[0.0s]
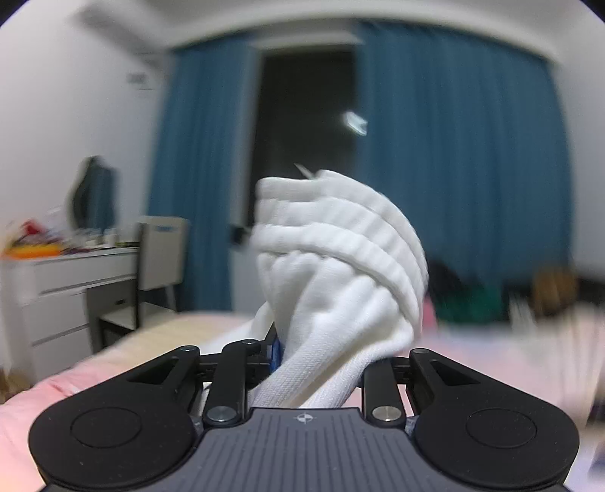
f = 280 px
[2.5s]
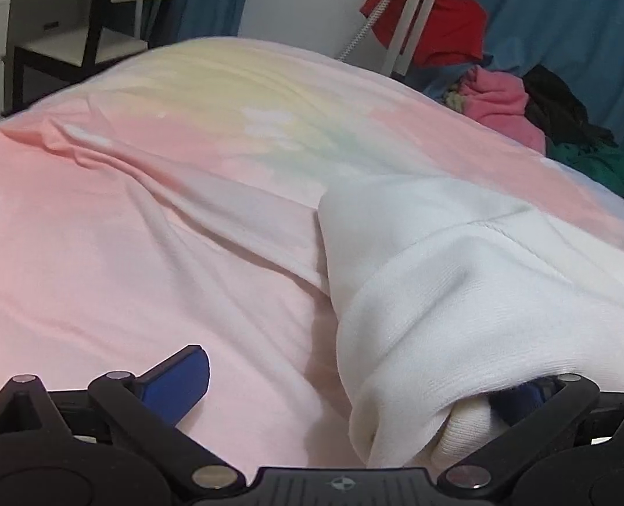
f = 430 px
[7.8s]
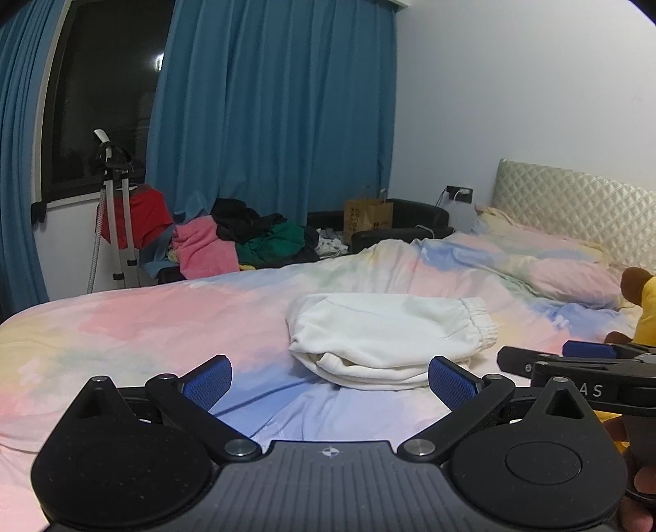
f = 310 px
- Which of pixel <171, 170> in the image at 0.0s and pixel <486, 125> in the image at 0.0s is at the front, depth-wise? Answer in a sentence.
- Comparing pixel <171, 170> in the image at 0.0s with pixel <486, 125> in the image at 0.0s, the nearer to the camera is pixel <486, 125> in the image at 0.0s.
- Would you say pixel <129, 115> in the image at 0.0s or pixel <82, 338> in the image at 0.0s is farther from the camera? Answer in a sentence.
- Depth comparison of pixel <129, 115> in the image at 0.0s and pixel <82, 338> in the image at 0.0s: the farther is pixel <129, 115> in the image at 0.0s.
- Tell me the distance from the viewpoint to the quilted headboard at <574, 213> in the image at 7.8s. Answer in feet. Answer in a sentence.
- Seen from the camera, the quilted headboard at <574, 213> in the image at 7.8s lies at a depth of 3.4 ft.
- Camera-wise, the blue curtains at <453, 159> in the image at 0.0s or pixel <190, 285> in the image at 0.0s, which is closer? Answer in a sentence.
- Of the blue curtains at <453, 159> in the image at 0.0s and pixel <190, 285> in the image at 0.0s, nearest the camera position is the blue curtains at <453, 159> in the image at 0.0s.
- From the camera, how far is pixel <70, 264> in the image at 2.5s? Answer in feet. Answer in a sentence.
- The range from the camera to pixel <70, 264> in the image at 2.5s is 0.7 ft.
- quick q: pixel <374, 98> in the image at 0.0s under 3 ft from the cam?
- no
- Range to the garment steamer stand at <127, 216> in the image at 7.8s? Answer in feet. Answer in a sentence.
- From the lens, the garment steamer stand at <127, 216> in the image at 7.8s is about 4.0 ft away.
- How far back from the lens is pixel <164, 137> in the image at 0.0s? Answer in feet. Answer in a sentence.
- Relative to the camera, pixel <164, 137> in the image at 0.0s sits at a depth of 6.5 ft.
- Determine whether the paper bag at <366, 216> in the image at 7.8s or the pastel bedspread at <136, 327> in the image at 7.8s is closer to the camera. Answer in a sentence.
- Between the paper bag at <366, 216> in the image at 7.8s and the pastel bedspread at <136, 327> in the image at 7.8s, the one closer to the camera is the pastel bedspread.
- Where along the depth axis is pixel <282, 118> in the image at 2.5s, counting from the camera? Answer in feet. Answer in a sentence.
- The image puts pixel <282, 118> in the image at 2.5s at a depth of 1.5 ft.
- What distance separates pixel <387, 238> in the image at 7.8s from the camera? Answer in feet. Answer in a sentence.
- The camera depth at pixel <387, 238> in the image at 7.8s is 4.7 ft.
